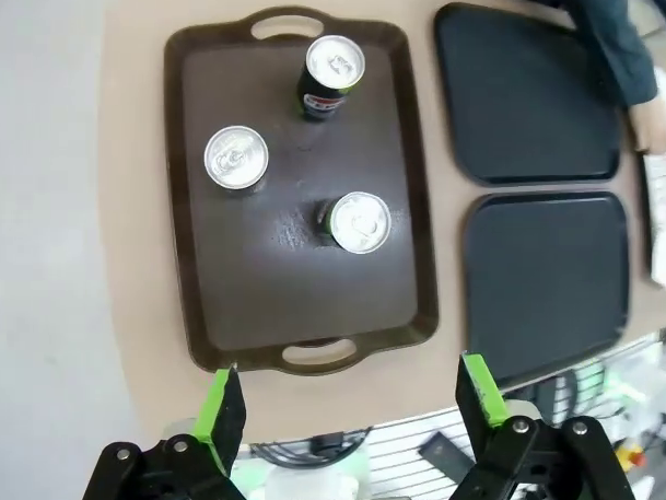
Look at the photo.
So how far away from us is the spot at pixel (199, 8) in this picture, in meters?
0.404 m.
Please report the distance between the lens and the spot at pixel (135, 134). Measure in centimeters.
40.1 cm.
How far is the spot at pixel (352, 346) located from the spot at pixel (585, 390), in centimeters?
63.8 cm.
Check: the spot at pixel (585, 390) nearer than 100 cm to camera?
Yes.
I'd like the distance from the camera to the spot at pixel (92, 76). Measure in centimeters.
38.4 cm.
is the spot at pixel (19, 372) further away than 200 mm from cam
Yes.
